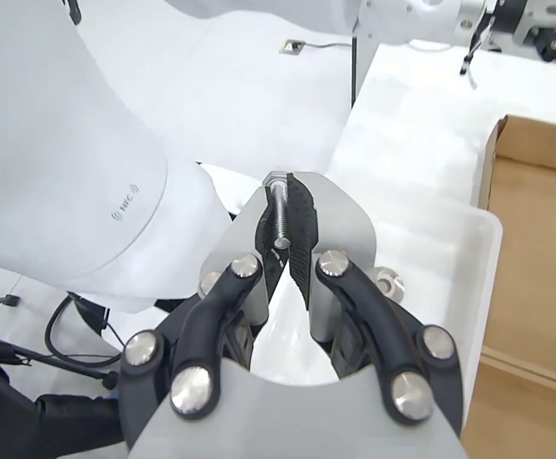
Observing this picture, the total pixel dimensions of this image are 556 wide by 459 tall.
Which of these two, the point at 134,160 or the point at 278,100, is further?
the point at 278,100

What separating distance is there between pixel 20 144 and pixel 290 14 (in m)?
0.327

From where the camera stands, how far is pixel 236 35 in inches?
62.48

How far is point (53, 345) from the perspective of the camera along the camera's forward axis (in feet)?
3.979

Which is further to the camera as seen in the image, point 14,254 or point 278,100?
point 278,100

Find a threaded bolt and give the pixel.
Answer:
[279,225]

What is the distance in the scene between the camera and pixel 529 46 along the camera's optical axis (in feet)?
0.805

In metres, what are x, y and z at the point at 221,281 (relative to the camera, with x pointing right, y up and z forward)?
(-0.017, -0.014, 0.086)

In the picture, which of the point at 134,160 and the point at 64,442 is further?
the point at 64,442

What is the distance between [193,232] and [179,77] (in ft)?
4.959

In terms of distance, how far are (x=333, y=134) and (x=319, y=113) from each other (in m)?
0.137

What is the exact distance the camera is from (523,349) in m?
0.327

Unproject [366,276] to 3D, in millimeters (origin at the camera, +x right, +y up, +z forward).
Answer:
(24, -14, 84)

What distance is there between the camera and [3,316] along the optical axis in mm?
1326

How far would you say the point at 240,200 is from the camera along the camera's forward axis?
86.9 centimetres

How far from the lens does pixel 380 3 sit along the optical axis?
0.273 metres

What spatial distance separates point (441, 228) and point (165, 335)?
0.406 metres

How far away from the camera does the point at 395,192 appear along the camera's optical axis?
0.430 meters
